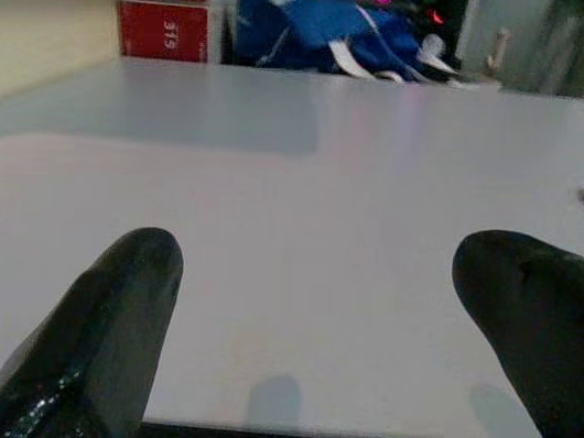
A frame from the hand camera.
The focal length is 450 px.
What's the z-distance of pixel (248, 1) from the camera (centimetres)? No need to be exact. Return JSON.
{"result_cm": 84}
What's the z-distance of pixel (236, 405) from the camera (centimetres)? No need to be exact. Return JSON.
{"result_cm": 16}
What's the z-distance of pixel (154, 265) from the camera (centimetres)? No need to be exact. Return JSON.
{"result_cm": 9}
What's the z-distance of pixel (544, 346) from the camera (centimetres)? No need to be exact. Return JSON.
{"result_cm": 8}
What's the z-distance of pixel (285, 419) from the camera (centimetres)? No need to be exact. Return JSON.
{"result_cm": 15}
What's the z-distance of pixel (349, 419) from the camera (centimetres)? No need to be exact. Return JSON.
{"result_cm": 16}
